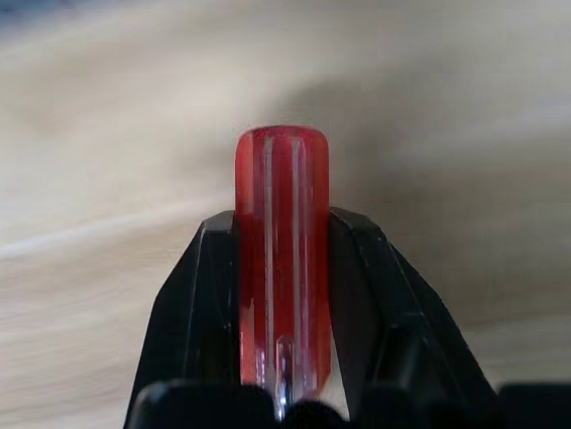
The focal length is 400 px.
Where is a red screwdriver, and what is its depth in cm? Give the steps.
Pixel: (282, 248)
Edge pixels: (281, 125), (284, 406)
Span in pixels = √((284 − 281)² + (406 − 125)²) = 281 px
Actual span ≈ 6.6 cm
Depth = focal length × actual span / span in pixels = 400 × 6.6 / 281 = 9.4 cm
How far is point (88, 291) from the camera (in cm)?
14.8
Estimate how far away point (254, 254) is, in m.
0.094
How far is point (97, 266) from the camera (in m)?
0.150
